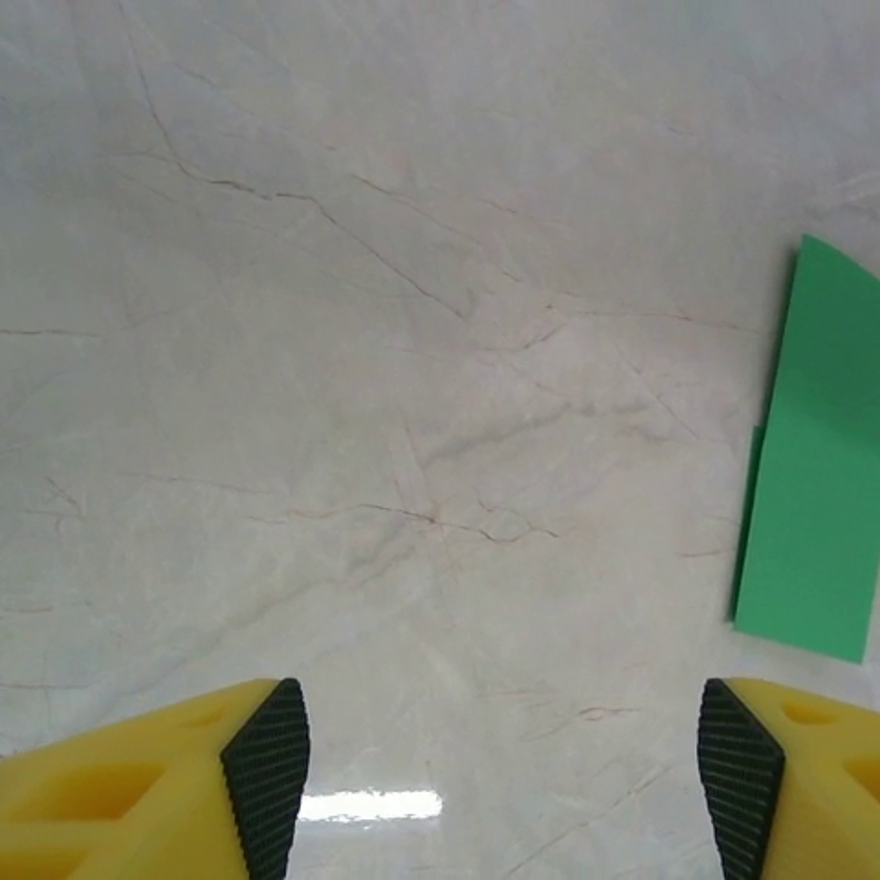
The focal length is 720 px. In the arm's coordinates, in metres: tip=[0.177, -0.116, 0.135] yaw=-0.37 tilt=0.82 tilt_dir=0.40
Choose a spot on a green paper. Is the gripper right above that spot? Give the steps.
Green paper: at (818, 505)
Where the gripper would land: (217, 605)
Error right in the image ~ 0.284 m
Error up in the image ~ 0.022 m
Image right, in the arm's axes = (cos(yaw), sin(yaw)) = (cos(-0.37), sin(-0.37)) = (0.932, -0.362)
Image up, in the arm's axes = (-sin(yaw), cos(yaw)) = (0.362, 0.932)
Move = error right * image right + error up * image up = 0.284 * (0.932, -0.362) + 0.022 * (0.362, 0.932) = (0.273, -0.082) m
Goal = tip + move = (0.177, -0.116) + (0.273, -0.082) = (0.450, -0.198) m
Distance to move = sqrt(0.273**2 + (-0.082)**2) = 0.285 m
Lined up (within 0.02 m)? 0.285 >= 0.02, so no
